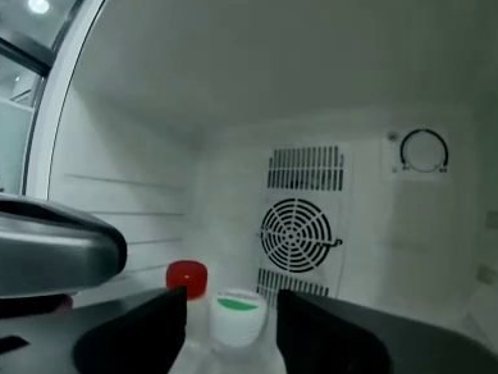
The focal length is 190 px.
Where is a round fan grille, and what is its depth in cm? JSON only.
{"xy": [298, 235], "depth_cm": 19.7}
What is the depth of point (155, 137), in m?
0.257
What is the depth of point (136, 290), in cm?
24.2
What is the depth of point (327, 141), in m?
0.191
